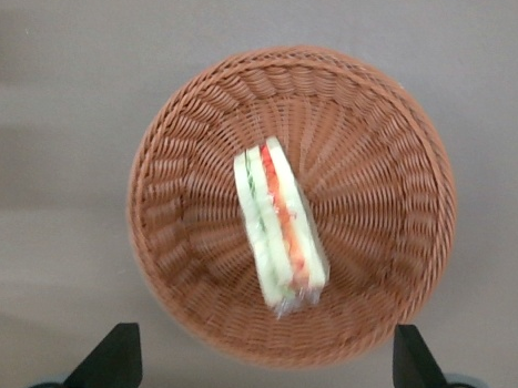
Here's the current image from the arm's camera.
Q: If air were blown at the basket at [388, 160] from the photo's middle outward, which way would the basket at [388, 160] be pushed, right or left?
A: right
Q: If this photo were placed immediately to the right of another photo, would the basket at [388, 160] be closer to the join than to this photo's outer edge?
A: no
